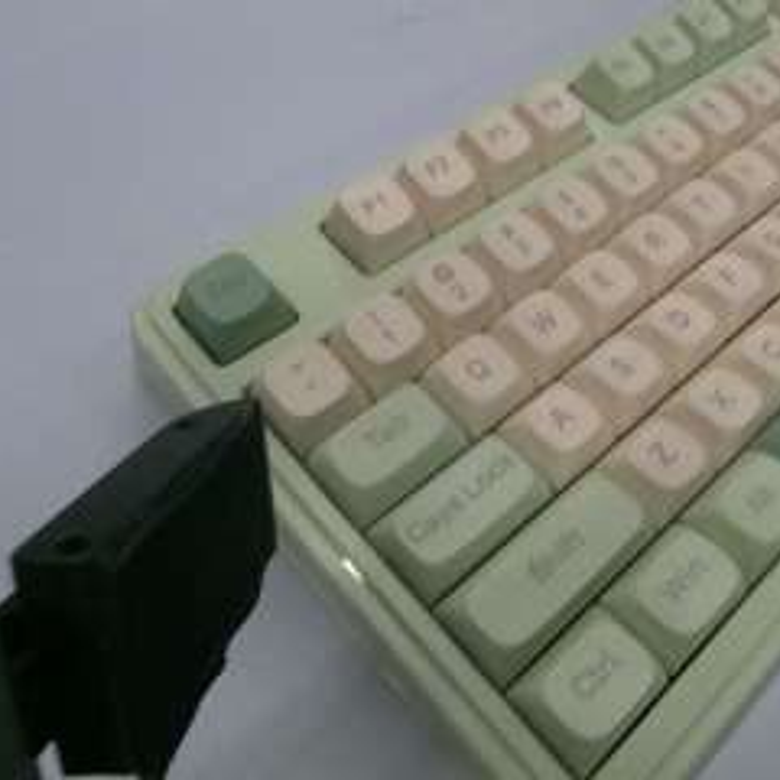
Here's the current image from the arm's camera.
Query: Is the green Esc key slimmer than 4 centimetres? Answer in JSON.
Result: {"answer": true}
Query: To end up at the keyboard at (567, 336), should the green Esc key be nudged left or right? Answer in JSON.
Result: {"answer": "right"}
